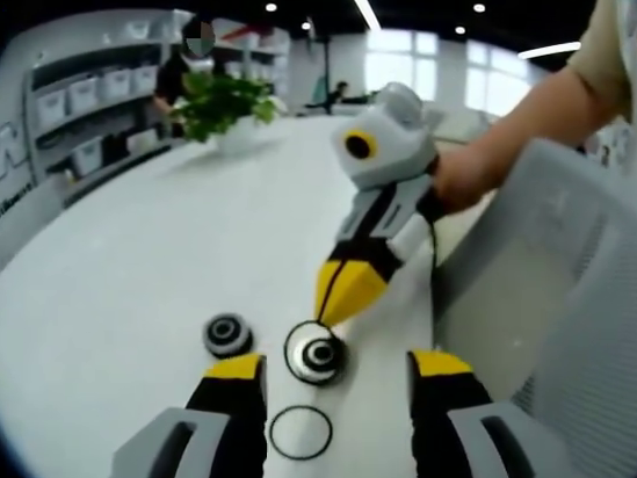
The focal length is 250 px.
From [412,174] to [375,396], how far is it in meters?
0.171

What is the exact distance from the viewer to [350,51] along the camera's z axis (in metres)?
3.831

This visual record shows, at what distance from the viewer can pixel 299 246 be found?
313 millimetres

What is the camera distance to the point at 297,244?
317 mm

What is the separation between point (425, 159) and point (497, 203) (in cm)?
10.0

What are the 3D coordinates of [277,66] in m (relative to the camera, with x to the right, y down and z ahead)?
(-0.739, -2.958, 3.454)

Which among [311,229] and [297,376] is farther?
[311,229]

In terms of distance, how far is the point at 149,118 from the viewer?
2.046 m

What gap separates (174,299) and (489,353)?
320mm

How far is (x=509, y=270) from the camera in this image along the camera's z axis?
0.172 m

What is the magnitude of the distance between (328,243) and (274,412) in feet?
0.702

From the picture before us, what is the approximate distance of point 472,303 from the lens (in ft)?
0.674

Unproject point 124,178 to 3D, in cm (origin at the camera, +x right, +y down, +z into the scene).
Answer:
(-79.6, -24.8, 75.6)

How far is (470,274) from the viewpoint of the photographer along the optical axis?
220 mm

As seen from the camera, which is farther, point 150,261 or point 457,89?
point 457,89

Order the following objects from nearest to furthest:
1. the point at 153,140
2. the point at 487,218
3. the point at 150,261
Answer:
the point at 487,218
the point at 150,261
the point at 153,140

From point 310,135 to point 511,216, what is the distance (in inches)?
36.15

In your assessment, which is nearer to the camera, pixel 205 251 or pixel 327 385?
pixel 327 385

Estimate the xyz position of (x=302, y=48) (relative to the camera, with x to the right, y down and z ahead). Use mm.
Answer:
(-387, -3844, 3878)

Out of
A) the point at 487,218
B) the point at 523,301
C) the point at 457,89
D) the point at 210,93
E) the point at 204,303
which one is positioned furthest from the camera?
the point at 457,89

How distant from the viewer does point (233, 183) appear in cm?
52.4

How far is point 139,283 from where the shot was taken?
0.258 m

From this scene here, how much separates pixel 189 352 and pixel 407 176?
0.791 ft
